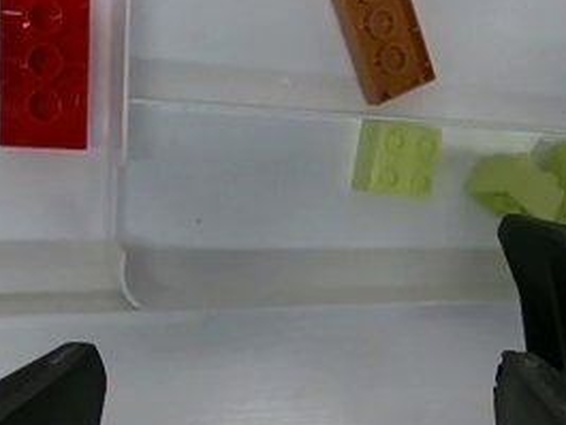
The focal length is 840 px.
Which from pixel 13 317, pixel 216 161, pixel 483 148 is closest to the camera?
pixel 13 317

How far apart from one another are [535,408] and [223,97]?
0.263 meters

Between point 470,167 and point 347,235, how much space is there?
0.237 feet

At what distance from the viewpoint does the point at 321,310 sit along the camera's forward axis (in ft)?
1.285

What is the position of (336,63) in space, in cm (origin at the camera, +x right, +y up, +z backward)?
(2.4, 6.5, -37.5)

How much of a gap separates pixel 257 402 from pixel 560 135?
0.202m

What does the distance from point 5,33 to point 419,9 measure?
0.593 feet

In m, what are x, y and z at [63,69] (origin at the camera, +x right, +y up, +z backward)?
(-0.081, 0.052, -0.318)

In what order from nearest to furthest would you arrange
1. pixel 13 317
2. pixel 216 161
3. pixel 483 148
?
1. pixel 13 317
2. pixel 216 161
3. pixel 483 148

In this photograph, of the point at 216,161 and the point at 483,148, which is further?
the point at 483,148

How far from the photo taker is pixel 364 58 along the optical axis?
1.202 feet

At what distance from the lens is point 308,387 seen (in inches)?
15.54

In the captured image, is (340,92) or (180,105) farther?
(340,92)

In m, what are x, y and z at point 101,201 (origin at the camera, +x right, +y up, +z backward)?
(-0.074, 0.004, -0.348)

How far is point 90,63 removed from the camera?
339 mm

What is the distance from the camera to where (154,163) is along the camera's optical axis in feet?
1.157

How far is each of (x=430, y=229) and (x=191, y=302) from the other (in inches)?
4.83

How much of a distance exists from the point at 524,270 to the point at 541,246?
1.6cm

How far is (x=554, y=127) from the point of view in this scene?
0.421 metres

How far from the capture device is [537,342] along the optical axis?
0.300m

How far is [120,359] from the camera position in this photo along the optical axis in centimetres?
36.2

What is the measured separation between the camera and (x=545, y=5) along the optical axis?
0.409 metres

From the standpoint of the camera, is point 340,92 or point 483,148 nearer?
point 340,92
